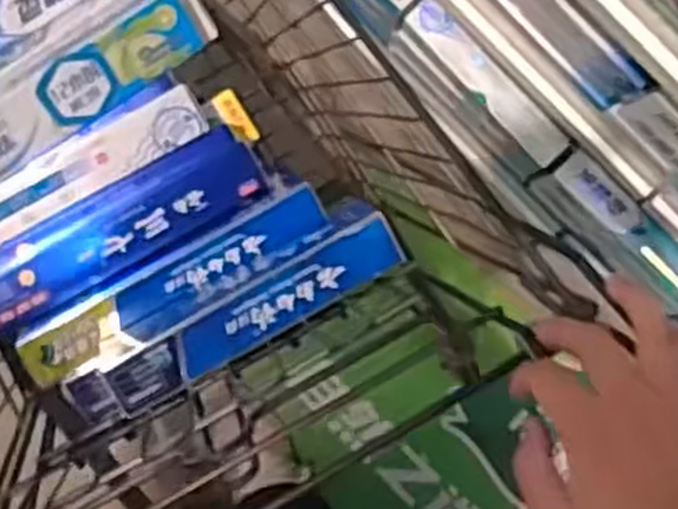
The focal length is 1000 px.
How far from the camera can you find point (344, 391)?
1402mm

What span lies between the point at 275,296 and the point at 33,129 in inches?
10.14

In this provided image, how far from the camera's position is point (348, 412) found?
4.587 ft

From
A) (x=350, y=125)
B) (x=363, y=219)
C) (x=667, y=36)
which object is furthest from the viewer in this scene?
(x=350, y=125)

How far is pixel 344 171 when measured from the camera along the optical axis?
993 millimetres

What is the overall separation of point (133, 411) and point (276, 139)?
0.40 m

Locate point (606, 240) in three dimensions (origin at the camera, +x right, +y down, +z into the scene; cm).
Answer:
(31.0, -1.6, 116.1)

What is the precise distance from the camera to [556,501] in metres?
0.49

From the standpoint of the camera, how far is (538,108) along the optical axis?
106.1cm

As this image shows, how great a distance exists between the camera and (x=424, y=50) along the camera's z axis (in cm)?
112.6

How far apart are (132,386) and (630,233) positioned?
67.5 centimetres

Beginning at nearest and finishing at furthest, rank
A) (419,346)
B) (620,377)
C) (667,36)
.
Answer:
(620,377)
(667,36)
(419,346)

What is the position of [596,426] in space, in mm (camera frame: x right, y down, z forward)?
(126, 84, 487)

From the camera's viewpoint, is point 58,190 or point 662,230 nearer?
point 58,190

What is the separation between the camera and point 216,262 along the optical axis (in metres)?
0.72

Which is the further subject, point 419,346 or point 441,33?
point 419,346

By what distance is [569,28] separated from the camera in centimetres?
93.4

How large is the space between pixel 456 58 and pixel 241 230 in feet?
1.55

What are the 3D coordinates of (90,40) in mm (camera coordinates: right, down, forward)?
(-196, -168, 782)

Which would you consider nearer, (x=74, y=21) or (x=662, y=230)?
(x=74, y=21)

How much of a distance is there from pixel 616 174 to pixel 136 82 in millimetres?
537

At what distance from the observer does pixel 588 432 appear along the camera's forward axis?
19.16 inches

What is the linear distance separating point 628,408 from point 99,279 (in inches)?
15.74
